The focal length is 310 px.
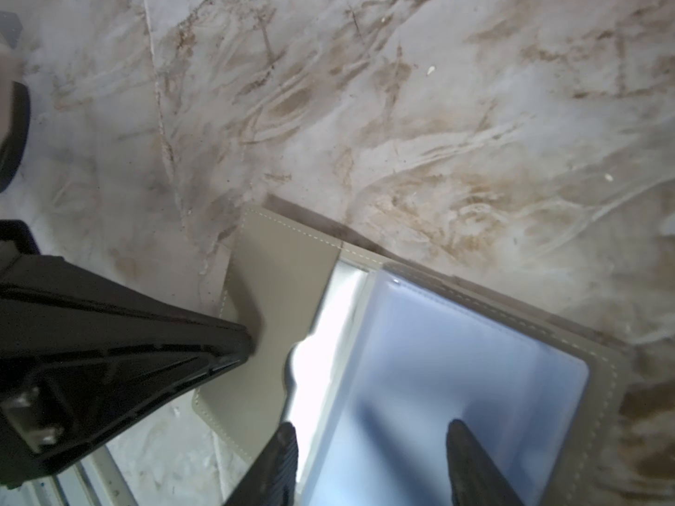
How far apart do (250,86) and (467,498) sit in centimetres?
19.9

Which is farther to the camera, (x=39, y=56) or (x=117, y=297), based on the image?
(x=39, y=56)

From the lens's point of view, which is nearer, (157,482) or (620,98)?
(620,98)

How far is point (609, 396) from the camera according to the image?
0.267 feet

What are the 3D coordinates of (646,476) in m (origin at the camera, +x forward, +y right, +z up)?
(0.076, 0.086, -0.058)

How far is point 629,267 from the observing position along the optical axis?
8.4 centimetres

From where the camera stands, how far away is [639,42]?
8.9 cm

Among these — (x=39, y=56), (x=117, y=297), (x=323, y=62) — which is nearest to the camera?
(x=117, y=297)

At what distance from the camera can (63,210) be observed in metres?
0.295

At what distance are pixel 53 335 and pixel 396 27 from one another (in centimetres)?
16.6

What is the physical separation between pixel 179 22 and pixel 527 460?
0.987 feet

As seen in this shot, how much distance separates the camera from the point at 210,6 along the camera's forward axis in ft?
0.702

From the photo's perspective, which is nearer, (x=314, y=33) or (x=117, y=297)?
(x=117, y=297)

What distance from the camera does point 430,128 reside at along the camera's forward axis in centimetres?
12.3

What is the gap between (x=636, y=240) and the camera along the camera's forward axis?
8.3cm

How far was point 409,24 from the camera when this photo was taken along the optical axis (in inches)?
5.27

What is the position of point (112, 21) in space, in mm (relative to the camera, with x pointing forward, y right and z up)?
(287, -183, 179)

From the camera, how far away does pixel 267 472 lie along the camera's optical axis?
74 millimetres

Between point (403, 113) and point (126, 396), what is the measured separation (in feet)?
0.519

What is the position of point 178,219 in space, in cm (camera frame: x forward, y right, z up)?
(20.7, -9.6, 1.9)

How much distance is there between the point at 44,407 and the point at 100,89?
25.7 cm

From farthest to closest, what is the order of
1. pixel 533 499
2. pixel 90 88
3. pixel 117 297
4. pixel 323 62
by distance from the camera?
pixel 90 88
pixel 323 62
pixel 117 297
pixel 533 499

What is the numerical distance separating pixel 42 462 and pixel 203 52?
0.210 meters
